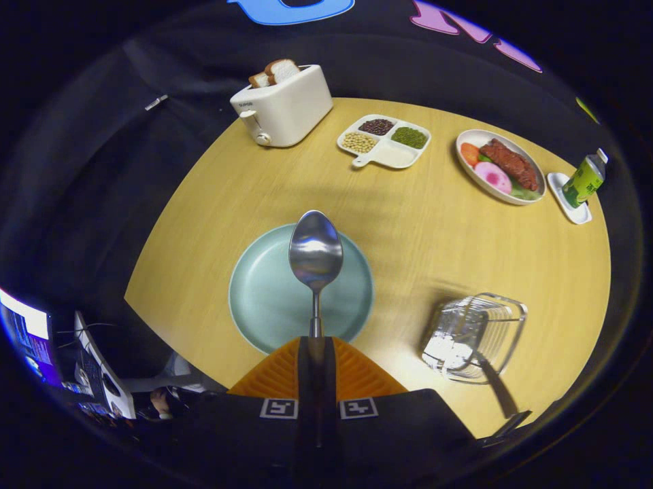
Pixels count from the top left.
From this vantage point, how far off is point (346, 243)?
around 30.1 centimeters
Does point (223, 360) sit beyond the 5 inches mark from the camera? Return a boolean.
true
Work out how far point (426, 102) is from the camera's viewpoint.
around 42.8 centimeters
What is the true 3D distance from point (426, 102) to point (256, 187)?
around 50.2 centimeters
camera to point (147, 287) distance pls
around 37.3 centimeters
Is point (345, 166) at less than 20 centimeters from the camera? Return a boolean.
false
